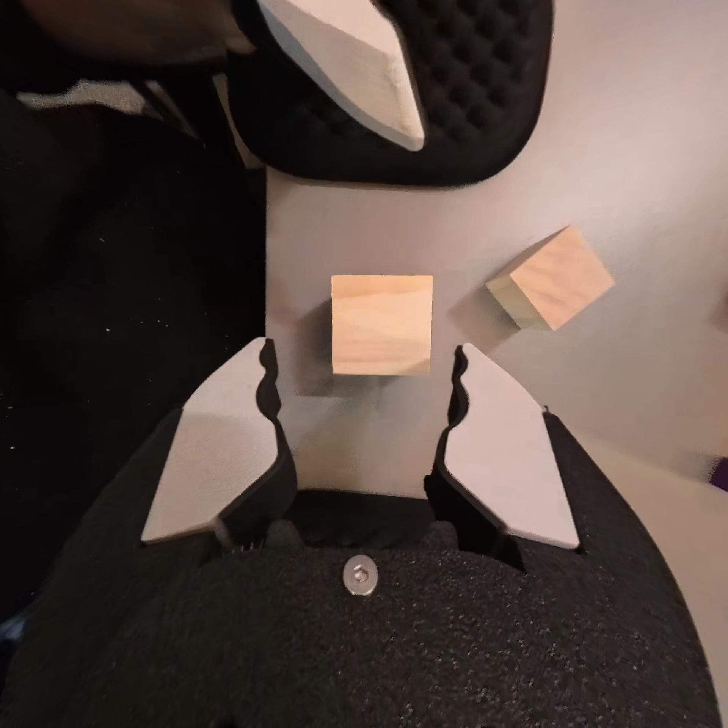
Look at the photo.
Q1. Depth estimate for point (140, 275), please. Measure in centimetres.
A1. 20.9 cm

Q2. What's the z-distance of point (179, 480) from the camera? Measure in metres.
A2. 0.068 m

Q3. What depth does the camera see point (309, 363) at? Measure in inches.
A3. 8.3 in

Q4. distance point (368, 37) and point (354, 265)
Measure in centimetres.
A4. 12.6 cm

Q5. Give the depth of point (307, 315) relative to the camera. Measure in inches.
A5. 8.1 in

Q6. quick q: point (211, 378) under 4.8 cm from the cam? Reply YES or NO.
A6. NO

